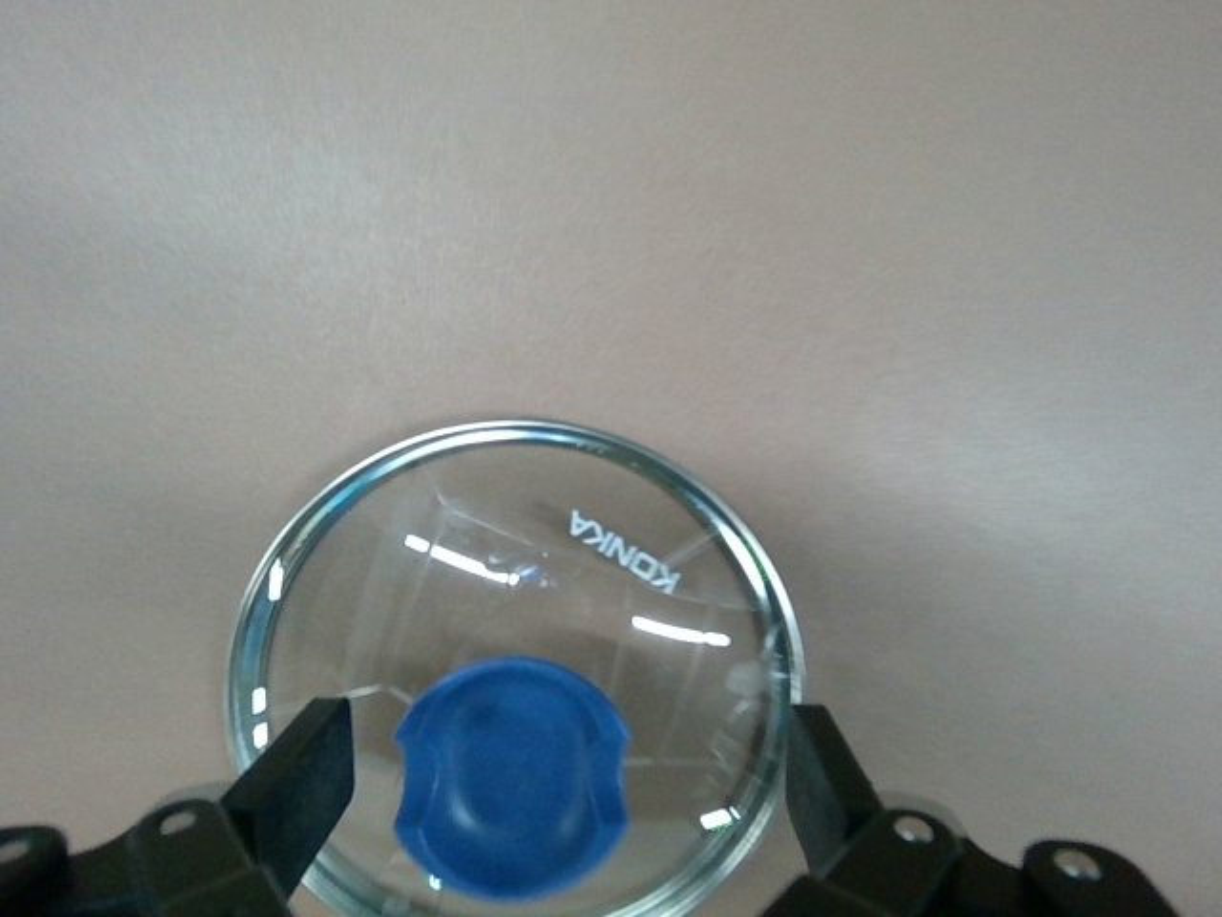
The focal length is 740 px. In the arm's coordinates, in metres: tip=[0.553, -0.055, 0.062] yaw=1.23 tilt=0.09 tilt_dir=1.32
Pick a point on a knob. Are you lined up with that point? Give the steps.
Knob: pixel (514, 774)
Where the gripper would land: (569, 715)
Offset right in the picture ≈ -0.014 m
Offset up in the picture ≈ -0.014 m
Picture right, in the arm's axes = (cos(yaw), sin(yaw)) = (cos(1.23), sin(1.23)) = (0.334, 0.942)
Picture up, in the arm's axes = (-sin(yaw), cos(yaw)) = (-0.942, 0.334)
Move = offset right × picture right + offset up × picture up = -0.014 × (0.334, 0.942) + (-0.014) × (-0.942, 0.334) = (0.009, -0.018) m
Goal = tip + move = (0.553, -0.055) + (0.009, -0.018) = (0.562, -0.073) m
Distance to move = √(0.009² + (-0.018)²) = 0.02012 m
Lined up (within 0.02 m)? 0.02012 ≥ 0.02, so no
